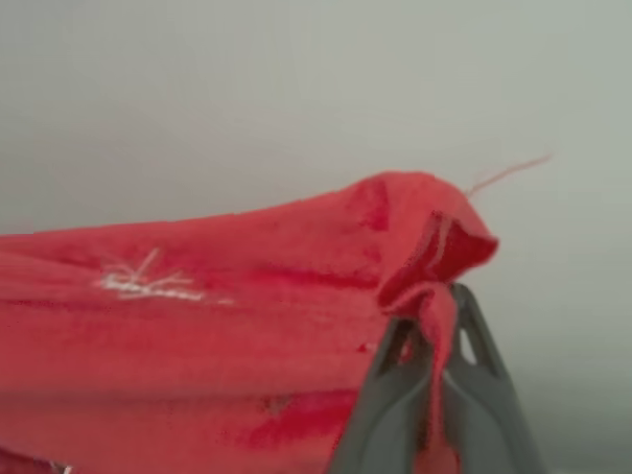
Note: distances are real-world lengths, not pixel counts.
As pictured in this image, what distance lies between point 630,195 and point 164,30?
21.8 centimetres

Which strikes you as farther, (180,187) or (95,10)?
(180,187)

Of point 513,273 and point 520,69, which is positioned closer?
point 520,69

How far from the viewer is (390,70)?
21.6cm

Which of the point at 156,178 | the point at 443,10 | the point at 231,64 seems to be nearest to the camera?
the point at 443,10

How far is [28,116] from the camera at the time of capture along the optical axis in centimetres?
28.1

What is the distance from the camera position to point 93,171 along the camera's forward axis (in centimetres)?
29.4

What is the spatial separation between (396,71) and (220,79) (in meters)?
0.077

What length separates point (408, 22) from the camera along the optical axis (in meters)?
0.202

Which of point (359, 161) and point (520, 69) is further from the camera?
point (359, 161)

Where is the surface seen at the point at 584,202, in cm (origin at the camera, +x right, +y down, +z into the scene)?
(12.8, -1.8, 22.9)

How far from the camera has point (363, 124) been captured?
23.5 centimetres

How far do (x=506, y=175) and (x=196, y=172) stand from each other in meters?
0.153

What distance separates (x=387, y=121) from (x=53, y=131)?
16.5 centimetres

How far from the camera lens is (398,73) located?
0.709 ft

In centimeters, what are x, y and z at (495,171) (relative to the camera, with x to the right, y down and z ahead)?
(8.3, -3.1, 23.2)

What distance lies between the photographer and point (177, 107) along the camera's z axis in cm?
25.6

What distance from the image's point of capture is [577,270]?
0.256 meters

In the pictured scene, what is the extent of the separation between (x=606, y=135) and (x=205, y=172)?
19.2cm

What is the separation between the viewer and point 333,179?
0.846ft

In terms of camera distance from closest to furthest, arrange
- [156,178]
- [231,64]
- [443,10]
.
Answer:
[443,10] < [231,64] < [156,178]

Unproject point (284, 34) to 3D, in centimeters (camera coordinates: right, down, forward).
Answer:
(-1.1, -8.1, 21.9)

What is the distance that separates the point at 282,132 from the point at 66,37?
96 millimetres
